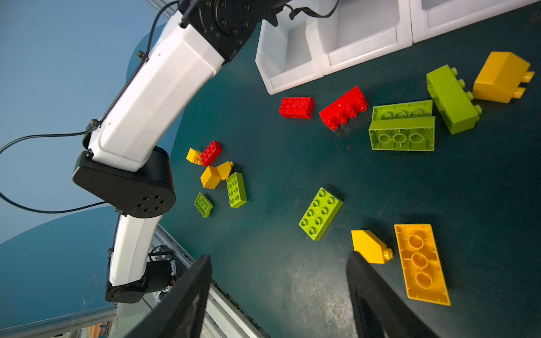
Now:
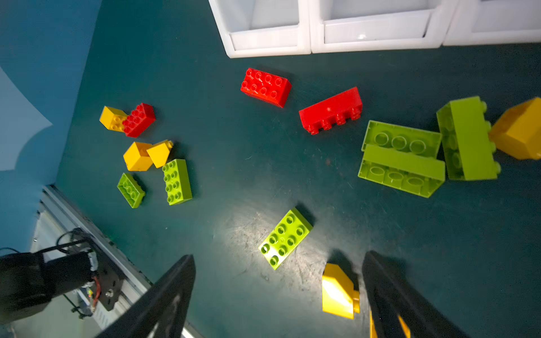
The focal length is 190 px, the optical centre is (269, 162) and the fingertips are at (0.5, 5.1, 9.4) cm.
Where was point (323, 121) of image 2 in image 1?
[337, 114]
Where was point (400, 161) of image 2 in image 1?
[399, 124]
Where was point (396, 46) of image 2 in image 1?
[381, 53]
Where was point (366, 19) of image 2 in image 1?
[354, 43]
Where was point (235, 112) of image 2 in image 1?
[276, 130]
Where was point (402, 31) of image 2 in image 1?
[381, 43]
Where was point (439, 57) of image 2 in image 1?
[414, 51]
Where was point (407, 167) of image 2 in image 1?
[405, 126]
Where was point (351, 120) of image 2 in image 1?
[361, 112]
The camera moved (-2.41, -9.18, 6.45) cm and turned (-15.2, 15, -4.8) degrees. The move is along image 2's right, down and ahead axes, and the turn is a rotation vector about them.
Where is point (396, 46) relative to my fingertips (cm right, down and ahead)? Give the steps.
Match in image 1: (381, 53)
Lens distortion: small
Corrected for the turn = (381, 53) rotated by (15.2, -15, 4.8) degrees = (347, 3)
Parallax in x = 347 − 396 = -49 px
Pixels from centre = 347 − 269 = 78 px
Depth = (focal length × move right − pixels from centre × move ahead) / parallax = (190 × (-2.41) − 78 × 6.45) / (-49) = (-457.9 − 503.1) / (-49) = -961 / (-49) = 19.6 cm
Right of the camera ≈ 13.1 cm
Down from the camera ≈ -11.2 cm
From the fingertips = (right, down, depth) − fingertips = (13.1, -11.2, 19.6) − (0.5, 5.1, 9.4) = (12.6, -16.3, 10.2) cm
Between the fingers? no
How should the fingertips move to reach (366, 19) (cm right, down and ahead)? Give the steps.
Match in image 1: (354, 43)
Lens distortion: small
Corrected for the turn = (354, 43) rotated by (15.2, -15, 4.8) degrees = (324, -19)
Parallax in x = 324 − 366 = -42 px
Pixels from centre = 324 − 269 = 55 px
Depth = (focal length × move right − pixels from centre × move ahead) / parallax = (190 × (-2.41) − 55 × 6.45) / (-42) = (-457.9 − 354.75) / (-42) = -812.65 / (-42) = 19.3 cm
Right of the camera ≈ 9.8 cm
Down from the camera ≈ -13.5 cm
From the fingertips = (right, down, depth) − fingertips = (9.8, -13.5, 19.3) − (0.5, 5.1, 9.4) = (9.3, -18.6, 9.9) cm
Between the fingers? no
